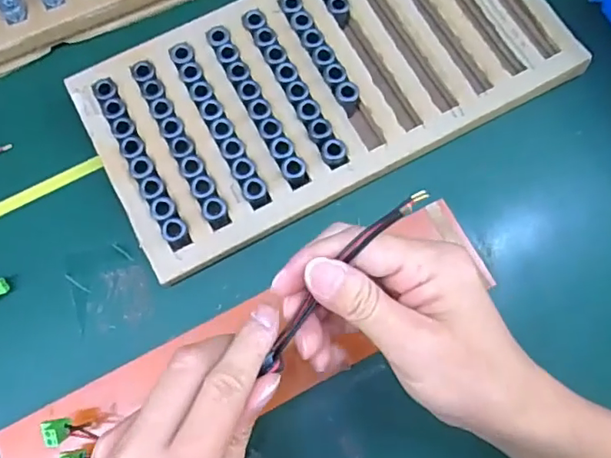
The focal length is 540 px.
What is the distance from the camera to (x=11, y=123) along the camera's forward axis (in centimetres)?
42.7

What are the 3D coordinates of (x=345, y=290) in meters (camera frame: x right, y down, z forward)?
(0.019, 0.029, 0.262)

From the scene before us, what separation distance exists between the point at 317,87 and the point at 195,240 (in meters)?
0.148

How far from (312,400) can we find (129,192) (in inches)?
7.64

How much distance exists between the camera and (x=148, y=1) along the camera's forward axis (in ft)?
1.435

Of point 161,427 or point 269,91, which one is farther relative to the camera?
point 269,91

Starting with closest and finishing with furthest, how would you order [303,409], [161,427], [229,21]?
1. [161,427]
2. [303,409]
3. [229,21]

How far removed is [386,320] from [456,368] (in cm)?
3.8

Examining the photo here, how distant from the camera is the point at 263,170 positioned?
39.3 centimetres

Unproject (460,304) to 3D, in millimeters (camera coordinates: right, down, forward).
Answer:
(72, 35, 255)

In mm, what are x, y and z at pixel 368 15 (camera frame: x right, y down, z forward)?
(49, -168, 419)

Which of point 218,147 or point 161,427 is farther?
point 218,147

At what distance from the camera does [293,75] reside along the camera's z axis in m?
0.401

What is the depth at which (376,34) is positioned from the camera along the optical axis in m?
0.418

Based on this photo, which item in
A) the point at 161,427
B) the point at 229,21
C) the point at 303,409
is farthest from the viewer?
the point at 229,21

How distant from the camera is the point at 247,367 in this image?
254 mm

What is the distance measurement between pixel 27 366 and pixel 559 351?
48.3 centimetres

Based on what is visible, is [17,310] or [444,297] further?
[17,310]

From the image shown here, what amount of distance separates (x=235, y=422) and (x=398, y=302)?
0.308 ft

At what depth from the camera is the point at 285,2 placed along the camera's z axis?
41.9 cm

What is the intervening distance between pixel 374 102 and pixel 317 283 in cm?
19.3

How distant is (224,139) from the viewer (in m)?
0.391

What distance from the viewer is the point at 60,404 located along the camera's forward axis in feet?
1.214
